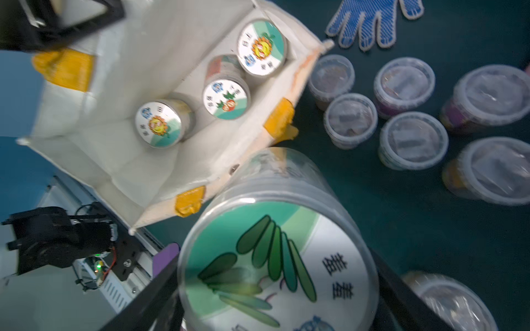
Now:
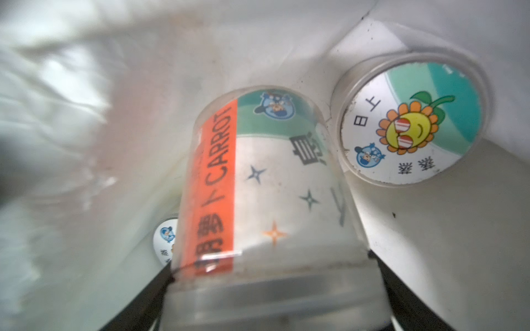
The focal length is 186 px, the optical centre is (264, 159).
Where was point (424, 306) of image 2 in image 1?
on the gripper
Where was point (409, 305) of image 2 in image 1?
on the gripper
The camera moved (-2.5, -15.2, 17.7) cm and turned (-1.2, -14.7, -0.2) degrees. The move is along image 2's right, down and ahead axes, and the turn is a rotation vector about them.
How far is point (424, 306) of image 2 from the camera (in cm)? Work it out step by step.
Match in image 1: it moves with the camera, so can't triangulate
Estimated depth ≈ 6.1 cm
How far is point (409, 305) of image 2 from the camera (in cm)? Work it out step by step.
Match in image 1: it moves with the camera, so can't triangulate
Estimated depth ≈ 6.1 cm
